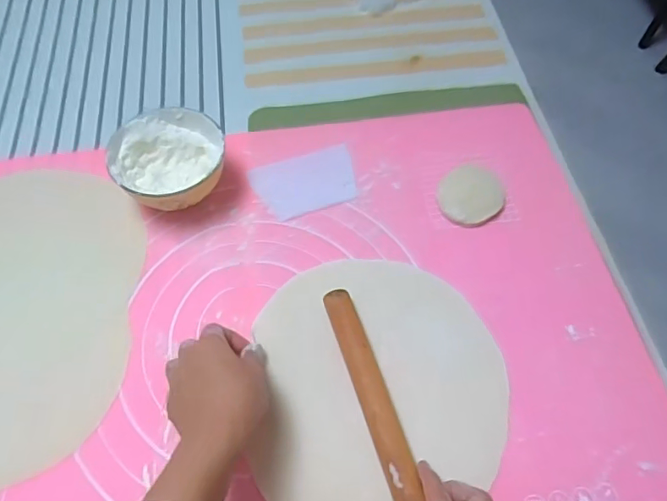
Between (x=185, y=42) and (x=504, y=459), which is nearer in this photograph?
(x=504, y=459)

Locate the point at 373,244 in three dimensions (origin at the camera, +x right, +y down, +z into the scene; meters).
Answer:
(0.041, -0.006, 0.541)

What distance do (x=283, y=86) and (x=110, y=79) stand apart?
22.3 centimetres

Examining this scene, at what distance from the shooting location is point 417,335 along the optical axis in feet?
1.589

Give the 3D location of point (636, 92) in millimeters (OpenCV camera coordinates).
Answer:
(752, -391, 1295)

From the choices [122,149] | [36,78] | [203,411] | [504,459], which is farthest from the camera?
[36,78]

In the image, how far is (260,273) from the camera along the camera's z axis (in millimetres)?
524

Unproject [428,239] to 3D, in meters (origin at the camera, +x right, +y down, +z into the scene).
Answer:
(0.099, -0.012, 0.544)

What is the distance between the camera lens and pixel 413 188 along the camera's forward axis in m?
0.574

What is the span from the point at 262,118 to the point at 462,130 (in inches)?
9.48

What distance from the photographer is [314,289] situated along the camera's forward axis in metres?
0.510

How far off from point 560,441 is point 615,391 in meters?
0.070

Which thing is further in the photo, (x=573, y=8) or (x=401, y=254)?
(x=573, y=8)

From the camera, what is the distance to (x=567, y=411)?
0.450 meters

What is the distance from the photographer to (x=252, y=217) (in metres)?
0.561

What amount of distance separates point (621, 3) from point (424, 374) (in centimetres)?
133.3

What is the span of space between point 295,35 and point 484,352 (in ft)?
1.604

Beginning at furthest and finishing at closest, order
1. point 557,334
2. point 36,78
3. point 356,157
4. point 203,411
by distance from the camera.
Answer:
point 36,78 > point 356,157 > point 557,334 > point 203,411

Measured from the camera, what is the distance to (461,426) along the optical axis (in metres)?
0.447

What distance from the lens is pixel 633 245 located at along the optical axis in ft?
3.701

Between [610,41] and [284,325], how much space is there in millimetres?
1295

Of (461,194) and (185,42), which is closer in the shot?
(461,194)

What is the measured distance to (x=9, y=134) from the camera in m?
0.630
